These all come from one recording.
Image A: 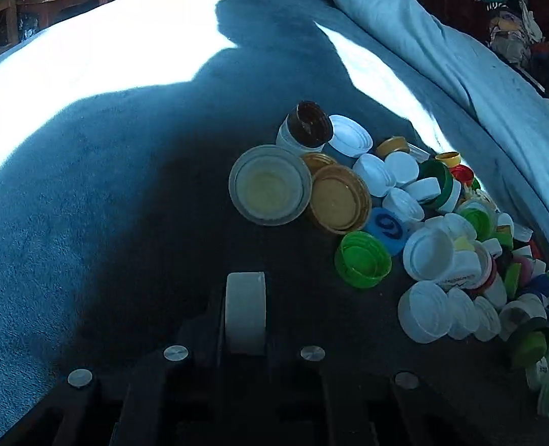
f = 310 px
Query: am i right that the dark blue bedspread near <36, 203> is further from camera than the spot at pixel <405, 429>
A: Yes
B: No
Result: A
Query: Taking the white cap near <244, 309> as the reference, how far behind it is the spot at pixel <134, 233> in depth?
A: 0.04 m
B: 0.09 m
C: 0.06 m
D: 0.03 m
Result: D
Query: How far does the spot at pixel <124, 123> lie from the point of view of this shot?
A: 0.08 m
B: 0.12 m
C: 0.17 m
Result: C
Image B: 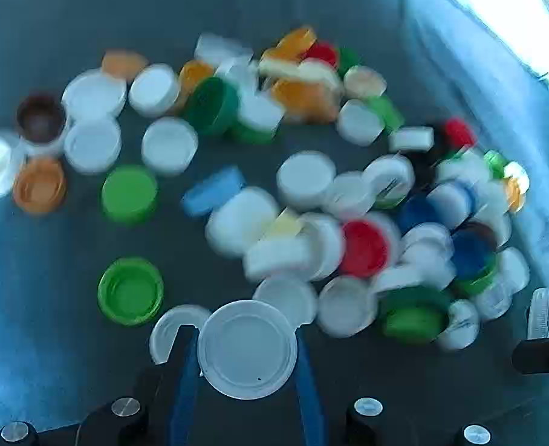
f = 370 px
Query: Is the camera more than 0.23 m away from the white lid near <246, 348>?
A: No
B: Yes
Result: A
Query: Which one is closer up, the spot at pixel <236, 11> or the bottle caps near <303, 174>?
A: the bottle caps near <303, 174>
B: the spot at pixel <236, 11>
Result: A
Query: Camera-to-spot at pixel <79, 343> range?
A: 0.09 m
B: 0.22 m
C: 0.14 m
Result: C
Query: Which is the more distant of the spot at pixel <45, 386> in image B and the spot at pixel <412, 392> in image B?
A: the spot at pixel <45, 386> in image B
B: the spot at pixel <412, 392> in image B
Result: B
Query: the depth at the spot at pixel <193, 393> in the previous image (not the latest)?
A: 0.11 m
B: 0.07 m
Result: B
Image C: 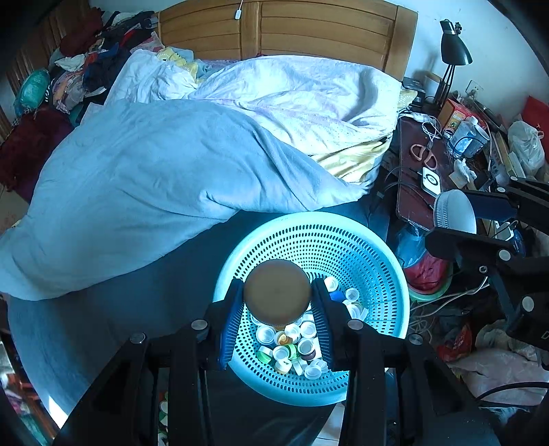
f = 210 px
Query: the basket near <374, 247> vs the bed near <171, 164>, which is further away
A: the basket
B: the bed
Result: B
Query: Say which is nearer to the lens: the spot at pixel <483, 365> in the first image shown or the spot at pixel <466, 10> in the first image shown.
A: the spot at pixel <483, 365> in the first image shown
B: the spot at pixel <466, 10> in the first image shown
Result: A
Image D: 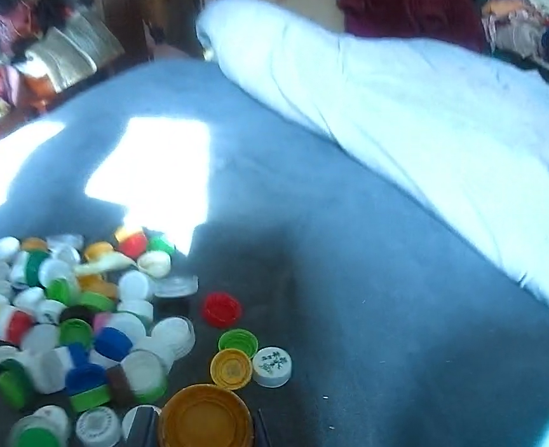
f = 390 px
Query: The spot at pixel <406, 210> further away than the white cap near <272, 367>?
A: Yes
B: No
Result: A
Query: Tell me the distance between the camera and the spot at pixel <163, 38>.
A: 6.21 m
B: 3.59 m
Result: B
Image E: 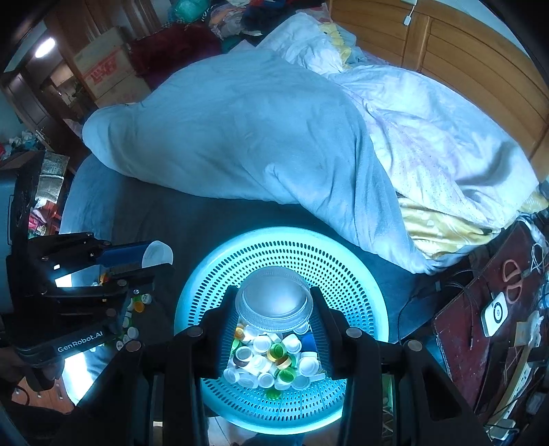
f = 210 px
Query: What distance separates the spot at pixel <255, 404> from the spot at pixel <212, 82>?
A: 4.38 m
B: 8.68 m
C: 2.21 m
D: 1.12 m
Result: D
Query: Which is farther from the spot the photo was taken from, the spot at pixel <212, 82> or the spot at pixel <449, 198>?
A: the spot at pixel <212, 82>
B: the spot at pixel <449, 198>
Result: A
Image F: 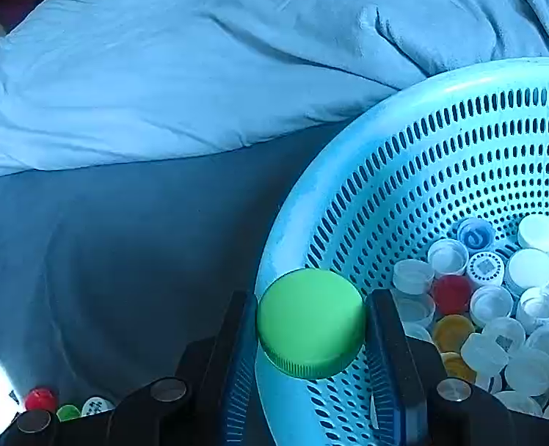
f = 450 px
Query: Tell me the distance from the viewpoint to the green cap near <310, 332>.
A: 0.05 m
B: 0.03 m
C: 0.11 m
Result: C
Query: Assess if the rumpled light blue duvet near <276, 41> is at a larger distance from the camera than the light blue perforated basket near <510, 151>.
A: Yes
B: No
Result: A
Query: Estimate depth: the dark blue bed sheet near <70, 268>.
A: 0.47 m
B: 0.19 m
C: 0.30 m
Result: A
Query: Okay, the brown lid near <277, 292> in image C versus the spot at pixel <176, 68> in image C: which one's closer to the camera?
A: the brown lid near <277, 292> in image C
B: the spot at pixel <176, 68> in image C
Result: A
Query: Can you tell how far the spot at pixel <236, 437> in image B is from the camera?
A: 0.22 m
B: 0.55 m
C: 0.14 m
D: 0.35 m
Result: C
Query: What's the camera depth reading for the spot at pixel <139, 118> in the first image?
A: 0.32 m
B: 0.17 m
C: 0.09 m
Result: B
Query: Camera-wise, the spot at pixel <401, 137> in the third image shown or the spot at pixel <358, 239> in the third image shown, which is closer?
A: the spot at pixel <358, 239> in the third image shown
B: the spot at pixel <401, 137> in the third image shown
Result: A
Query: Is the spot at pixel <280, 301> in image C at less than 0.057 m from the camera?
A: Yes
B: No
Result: B
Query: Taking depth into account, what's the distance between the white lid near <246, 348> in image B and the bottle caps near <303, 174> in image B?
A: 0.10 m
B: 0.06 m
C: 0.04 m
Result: A
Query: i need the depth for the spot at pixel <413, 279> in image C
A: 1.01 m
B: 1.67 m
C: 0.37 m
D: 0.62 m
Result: D
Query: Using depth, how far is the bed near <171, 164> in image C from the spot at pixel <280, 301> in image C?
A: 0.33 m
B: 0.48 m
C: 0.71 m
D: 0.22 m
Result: B
